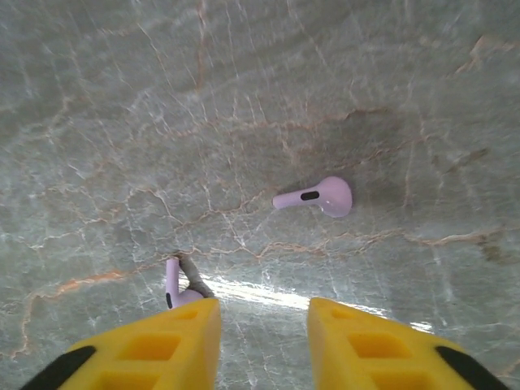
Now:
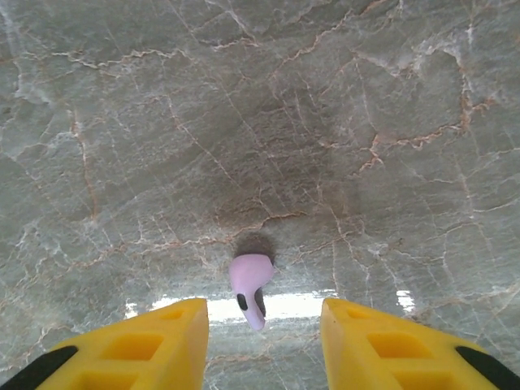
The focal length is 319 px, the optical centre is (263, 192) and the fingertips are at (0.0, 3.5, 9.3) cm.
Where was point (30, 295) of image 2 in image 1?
[129, 156]
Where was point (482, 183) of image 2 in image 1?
out of view
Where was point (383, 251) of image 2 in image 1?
[462, 160]
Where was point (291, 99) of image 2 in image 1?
out of view
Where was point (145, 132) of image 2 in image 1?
[259, 15]
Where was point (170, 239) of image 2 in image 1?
[258, 119]
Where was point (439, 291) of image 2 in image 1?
[516, 212]
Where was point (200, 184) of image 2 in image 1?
[297, 69]
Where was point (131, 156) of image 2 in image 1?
[242, 37]
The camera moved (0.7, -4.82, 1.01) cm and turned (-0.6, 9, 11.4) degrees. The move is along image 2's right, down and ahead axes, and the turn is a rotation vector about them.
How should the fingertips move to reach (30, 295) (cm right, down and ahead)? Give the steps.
In image 1: (129, 156)
Lens distortion: small
With the camera's turn undone = (129, 156) rotated by (0.6, -9, -11.4) degrees = (60, 184)
Parallax in y = 184 − 295 = -111 px
Pixels from centre = 184 − 192 = -8 px
Depth = (focal length × move down − pixels from centre × move ahead) ÷ parallax = (319 × (-4.82) − (-8) × 1.01) ÷ (-111) = (-1537.58 − (-8.08)) ÷ (-111) = -1529.5 ÷ (-111) = 13.8 cm
Right of the camera = (x − centre x) × depth ÷ focal length = (30 − 263) × 13.8 ÷ 319 = -10.1 cm
Down from the camera = (y − centre y) × depth ÷ focal length = (295 − 192) × 13.8 ÷ 319 = 4.5 cm
Offset = (right, down, depth) − fingertips = (-10.1, 4.5, 13.8) − (0.0, 3.5, 9.3) = (-10.1, 1.0, 4.5) cm
Would the fingertips close on that exact spot? no
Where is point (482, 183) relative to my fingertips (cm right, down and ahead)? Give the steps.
In image 1: out of view, so can't triangulate
Depth ≈ 10.9 cm
Right of the camera = (x − centre x) × depth ÷ focal length = (482 − 263) × 10.9 ÷ 319 = 7.5 cm
Down from the camera = (y − centre y) × depth ÷ focal length = (183 − 192) × 10.9 ÷ 319 = -0.3 cm
Offset = (right, down, depth) − fingertips = (7.5, -0.3, 10.9) − (0.0, 3.5, 9.3) = (7.5, -3.8, 1.6) cm
Would the fingertips close on that exact spot? no
